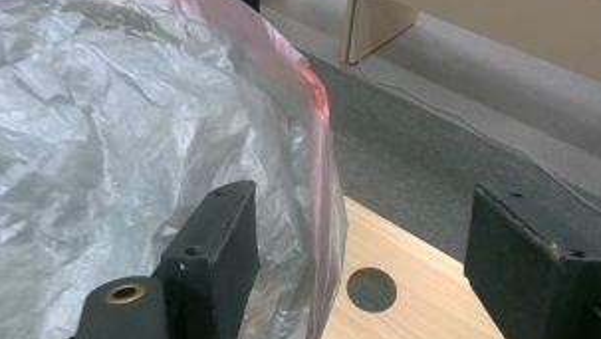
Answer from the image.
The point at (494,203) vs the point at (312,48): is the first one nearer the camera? Yes
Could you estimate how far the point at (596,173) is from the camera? Around 1.45 m
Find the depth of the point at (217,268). Around 0.07 m
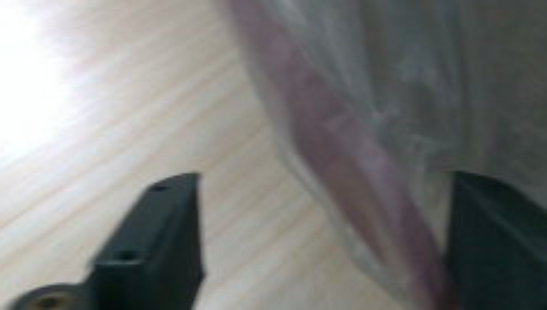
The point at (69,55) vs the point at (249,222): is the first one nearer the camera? No
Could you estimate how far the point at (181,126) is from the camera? Around 0.17 m
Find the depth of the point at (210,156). Around 0.16 m
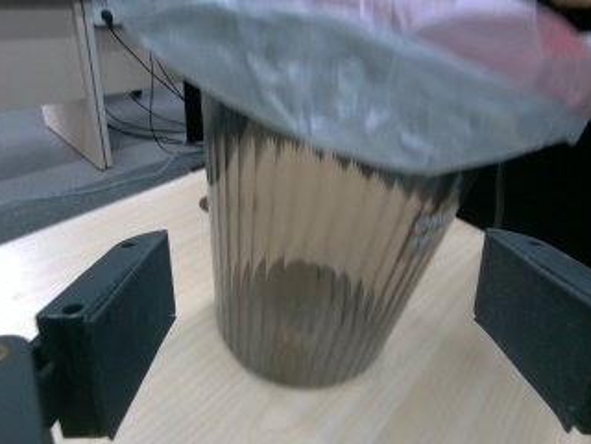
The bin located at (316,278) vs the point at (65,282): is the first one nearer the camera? Yes
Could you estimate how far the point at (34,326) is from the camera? Around 0.36 m
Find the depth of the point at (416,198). Around 0.23 m
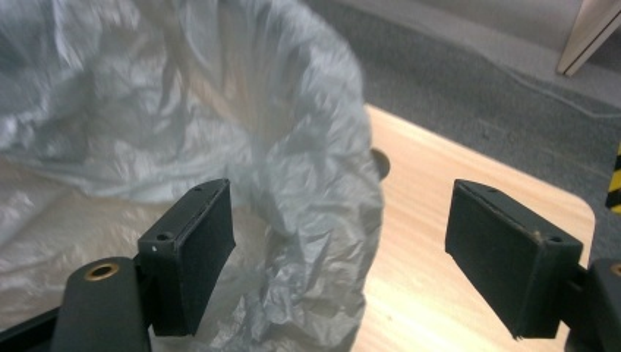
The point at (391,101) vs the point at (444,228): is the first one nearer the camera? No
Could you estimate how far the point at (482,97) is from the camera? Around 1.27 m
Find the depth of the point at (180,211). Around 0.08 m
